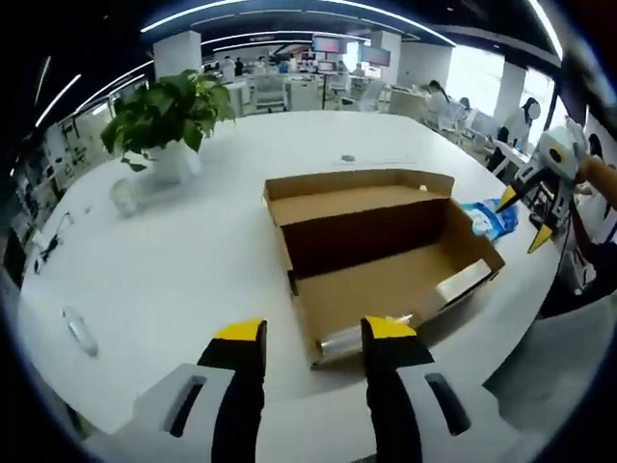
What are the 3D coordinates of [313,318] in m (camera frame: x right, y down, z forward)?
(-0.003, 0.113, 0.239)

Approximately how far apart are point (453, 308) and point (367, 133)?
690mm

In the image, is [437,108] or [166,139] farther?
[437,108]

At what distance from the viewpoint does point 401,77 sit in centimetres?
460.3

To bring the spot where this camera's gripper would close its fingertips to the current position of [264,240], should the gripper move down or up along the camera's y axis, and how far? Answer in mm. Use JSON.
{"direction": "up", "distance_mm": 32}

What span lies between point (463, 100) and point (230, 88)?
13.201ft

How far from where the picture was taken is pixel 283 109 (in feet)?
8.83

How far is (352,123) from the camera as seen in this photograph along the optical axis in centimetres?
80.8

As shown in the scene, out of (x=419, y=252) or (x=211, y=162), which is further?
(x=211, y=162)

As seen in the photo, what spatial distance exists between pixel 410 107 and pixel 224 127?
146.83 inches

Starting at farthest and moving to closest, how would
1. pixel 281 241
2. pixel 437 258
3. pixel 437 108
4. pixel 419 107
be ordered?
pixel 419 107 > pixel 437 108 > pixel 437 258 > pixel 281 241

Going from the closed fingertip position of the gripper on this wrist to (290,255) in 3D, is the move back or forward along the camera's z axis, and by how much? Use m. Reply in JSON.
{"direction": "forward", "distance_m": 0.138}

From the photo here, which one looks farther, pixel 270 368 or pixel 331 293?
pixel 331 293

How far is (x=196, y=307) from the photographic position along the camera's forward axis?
0.24 m

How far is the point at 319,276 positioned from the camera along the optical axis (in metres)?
0.28

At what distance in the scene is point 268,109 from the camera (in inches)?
105.31

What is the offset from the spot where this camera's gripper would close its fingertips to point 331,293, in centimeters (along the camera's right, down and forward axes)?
(2.3, 3.7, 14.2)

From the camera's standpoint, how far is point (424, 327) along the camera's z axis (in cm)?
23.0

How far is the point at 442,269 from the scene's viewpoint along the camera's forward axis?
0.968ft

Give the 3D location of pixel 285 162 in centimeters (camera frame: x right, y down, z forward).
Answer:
(-8.0, -17.8, 51.9)

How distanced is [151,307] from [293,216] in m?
0.27

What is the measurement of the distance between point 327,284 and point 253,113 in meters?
3.26

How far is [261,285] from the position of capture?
0.899 ft

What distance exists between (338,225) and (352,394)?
21.4 centimetres

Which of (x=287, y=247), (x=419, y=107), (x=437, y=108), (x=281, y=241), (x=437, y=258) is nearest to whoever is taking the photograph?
(x=281, y=241)

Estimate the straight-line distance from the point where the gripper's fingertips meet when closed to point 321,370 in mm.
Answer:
135

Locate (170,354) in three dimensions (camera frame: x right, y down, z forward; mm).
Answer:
(-197, 169, 181)
